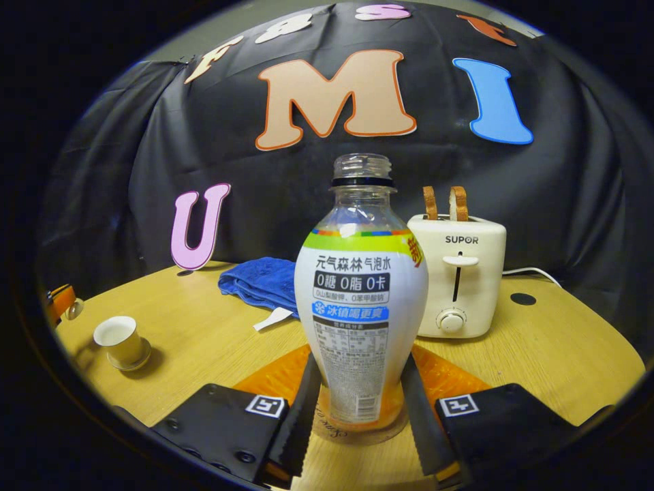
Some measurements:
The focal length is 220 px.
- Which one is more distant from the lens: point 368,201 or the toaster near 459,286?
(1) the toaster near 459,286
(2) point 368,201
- 1
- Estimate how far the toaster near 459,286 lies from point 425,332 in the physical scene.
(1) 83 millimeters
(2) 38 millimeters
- 1
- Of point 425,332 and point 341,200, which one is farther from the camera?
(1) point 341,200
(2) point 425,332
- 2
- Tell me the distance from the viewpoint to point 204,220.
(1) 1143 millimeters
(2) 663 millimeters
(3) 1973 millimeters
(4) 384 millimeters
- 2
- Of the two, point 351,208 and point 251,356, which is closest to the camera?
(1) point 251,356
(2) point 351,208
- 2
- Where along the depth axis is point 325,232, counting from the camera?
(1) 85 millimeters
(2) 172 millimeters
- 1
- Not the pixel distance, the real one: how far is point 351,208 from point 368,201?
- 8 millimeters.
